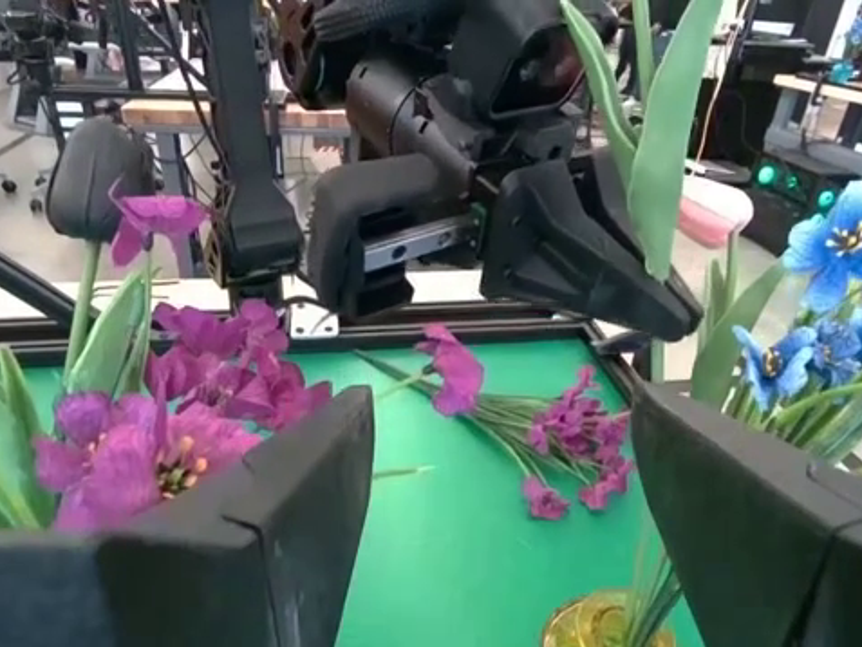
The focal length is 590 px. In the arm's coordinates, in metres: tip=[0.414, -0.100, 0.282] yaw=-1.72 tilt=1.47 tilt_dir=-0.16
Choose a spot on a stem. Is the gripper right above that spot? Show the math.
Stem: pixel (660, 125)
Spot straight below the gripper: below the picture
Gap right in the picture ~ 0.055 m
Gap up in the picture ~ 0.101 m
Picture right, in the arm's axes = (cos(yaw), sin(yaw)) = (cos(-1.72), sin(-1.72)) = (-0.149, -0.989)
Picture up, in the arm's axes = (-sin(yaw), cos(yaw)) = (0.989, -0.149)
Move = gap right * picture right + gap up * picture up = 0.055 * (-0.149, -0.989) + 0.101 * (0.989, -0.149) = (0.092, -0.069) m
Target = tip + move = (0.414, -0.100) + (0.092, -0.069) = (0.506, -0.169) m
Distance to move = sqrt(0.092**2 + (-0.069)**2) = 0.115 m
Lined up (within 0.02 m)? 0.115 >= 0.02, so no
